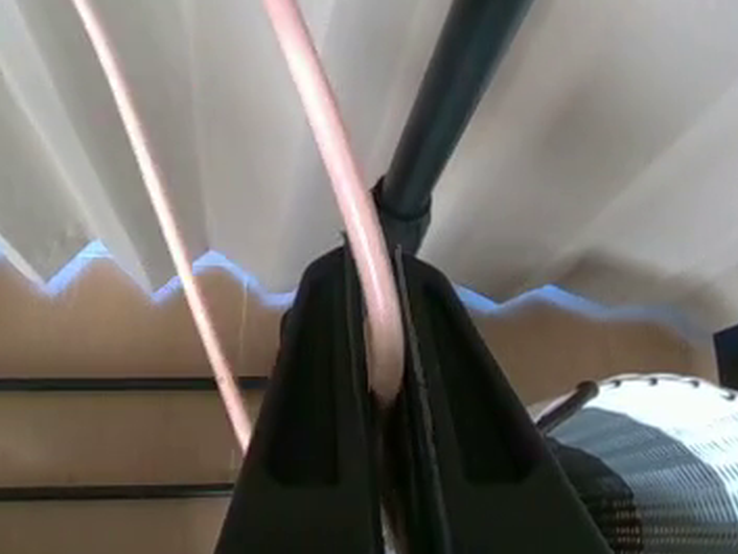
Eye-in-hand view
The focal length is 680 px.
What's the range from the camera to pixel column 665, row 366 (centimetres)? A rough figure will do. 117 cm
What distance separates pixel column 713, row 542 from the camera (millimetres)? 792 mm
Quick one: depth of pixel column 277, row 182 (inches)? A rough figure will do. 31 in
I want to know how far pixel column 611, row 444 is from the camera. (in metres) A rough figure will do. 0.87 m
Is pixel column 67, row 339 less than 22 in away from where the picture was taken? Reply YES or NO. NO
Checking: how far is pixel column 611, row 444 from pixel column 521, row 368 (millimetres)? 258 mm
